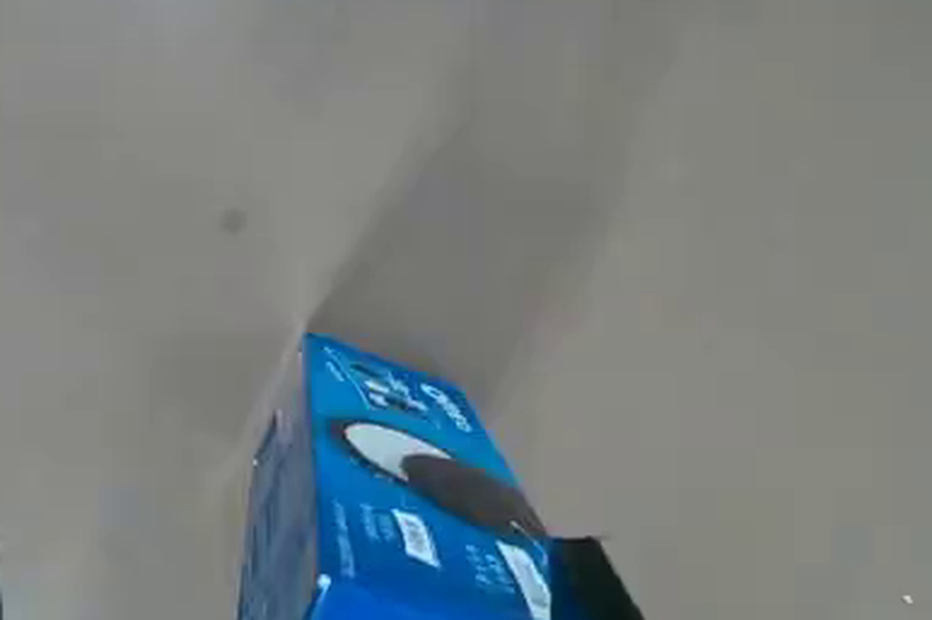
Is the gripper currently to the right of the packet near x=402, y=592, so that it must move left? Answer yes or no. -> no
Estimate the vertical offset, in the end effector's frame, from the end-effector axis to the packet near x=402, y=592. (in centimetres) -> 1.1 centimetres down
